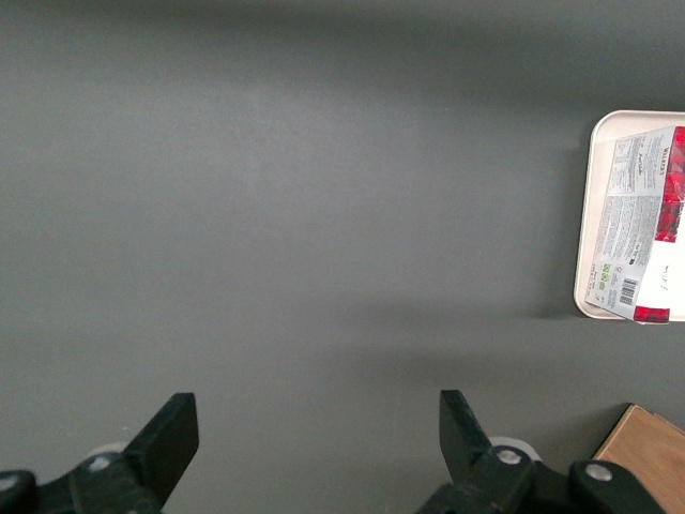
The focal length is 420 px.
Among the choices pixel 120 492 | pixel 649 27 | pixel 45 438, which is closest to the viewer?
pixel 120 492

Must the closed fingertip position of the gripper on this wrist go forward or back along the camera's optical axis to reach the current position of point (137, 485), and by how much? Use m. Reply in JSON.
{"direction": "back", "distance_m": 0.074}

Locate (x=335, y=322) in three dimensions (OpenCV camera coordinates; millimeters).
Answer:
(-14, 81, 560)

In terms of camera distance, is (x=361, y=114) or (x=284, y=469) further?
(x=284, y=469)

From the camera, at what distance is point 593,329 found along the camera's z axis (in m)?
0.558

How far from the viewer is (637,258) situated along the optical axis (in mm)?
460

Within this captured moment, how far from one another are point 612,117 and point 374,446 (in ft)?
1.756

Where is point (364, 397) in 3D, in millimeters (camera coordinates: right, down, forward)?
(26, 187, 575)

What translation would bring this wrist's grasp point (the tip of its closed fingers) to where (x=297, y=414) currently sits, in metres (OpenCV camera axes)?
(-0.056, 0.161, 0.416)

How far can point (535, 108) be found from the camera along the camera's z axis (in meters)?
0.520

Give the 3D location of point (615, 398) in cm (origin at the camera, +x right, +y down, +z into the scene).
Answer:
(37.5, 18.9, 57.1)

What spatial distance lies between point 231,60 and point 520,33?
359 mm

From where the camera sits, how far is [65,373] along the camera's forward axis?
1.887ft

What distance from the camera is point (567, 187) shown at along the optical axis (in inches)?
20.98

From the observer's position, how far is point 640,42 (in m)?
0.508

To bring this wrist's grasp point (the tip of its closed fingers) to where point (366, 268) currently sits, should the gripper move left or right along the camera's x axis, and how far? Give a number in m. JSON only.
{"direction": "right", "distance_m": 0.040}

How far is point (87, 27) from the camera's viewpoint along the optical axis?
0.513 m

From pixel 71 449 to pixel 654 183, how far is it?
2.700ft

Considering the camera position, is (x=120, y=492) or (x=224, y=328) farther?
(x=224, y=328)

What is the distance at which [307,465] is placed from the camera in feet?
1.936

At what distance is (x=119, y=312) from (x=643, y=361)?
719 millimetres

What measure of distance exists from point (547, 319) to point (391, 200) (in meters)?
0.265

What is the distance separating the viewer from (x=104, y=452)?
10.8 centimetres

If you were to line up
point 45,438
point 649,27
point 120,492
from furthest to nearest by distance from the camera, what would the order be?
point 45,438, point 649,27, point 120,492

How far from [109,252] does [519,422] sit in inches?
23.90

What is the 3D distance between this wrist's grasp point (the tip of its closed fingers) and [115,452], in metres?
0.073
